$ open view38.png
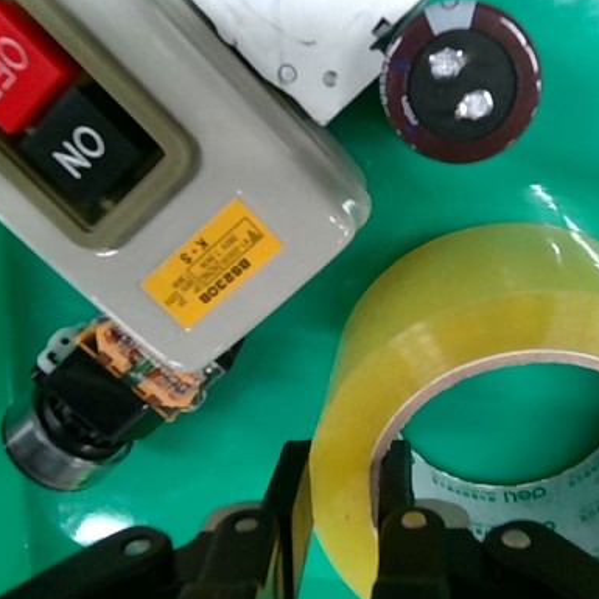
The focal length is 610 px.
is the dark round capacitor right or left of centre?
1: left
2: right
2

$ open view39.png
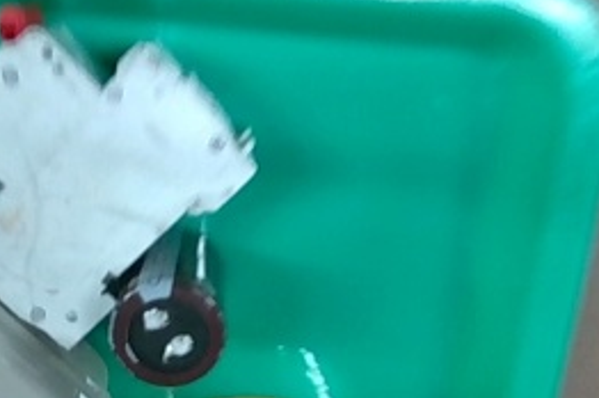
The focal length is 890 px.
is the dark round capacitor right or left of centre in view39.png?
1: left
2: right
1

